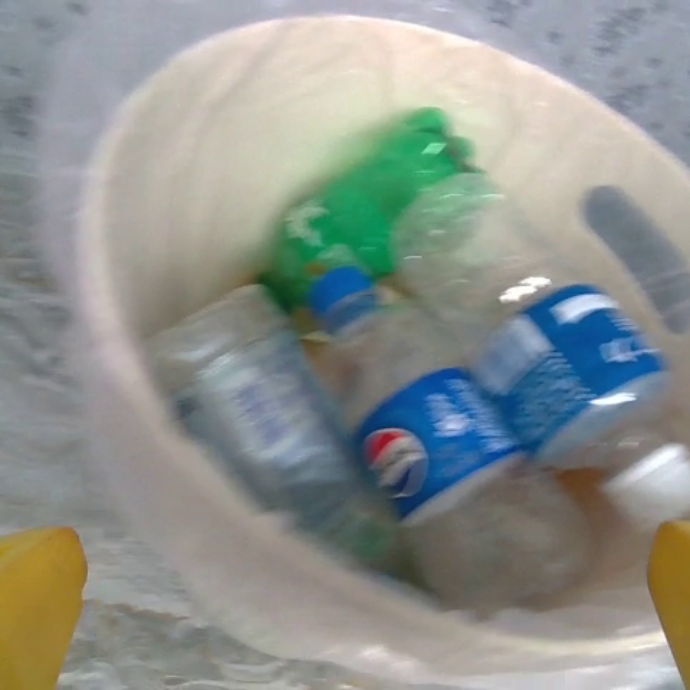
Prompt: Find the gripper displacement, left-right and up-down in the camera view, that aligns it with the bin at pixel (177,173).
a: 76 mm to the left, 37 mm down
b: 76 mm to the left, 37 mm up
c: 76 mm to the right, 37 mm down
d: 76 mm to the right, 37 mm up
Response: b

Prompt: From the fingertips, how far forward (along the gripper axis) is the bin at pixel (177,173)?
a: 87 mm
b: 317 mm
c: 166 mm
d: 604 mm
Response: c

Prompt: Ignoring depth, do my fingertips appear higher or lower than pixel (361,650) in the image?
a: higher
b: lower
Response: a

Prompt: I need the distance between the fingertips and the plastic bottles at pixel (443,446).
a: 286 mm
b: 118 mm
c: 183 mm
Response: b

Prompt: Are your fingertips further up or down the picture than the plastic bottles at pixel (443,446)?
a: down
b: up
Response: a

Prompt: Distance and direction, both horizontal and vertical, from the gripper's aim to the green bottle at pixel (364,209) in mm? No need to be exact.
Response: 0 mm to the right, 11 mm up

